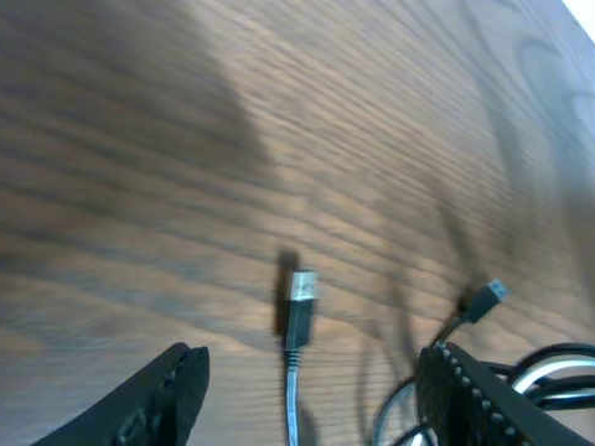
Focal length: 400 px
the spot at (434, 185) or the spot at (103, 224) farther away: the spot at (434, 185)
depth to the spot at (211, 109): 16.5 cm
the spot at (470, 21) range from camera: 29.1 cm
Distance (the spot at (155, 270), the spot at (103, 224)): 2.4 cm
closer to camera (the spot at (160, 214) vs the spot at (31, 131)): the spot at (31, 131)
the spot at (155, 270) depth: 14.9 cm
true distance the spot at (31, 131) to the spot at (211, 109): 6.3 cm
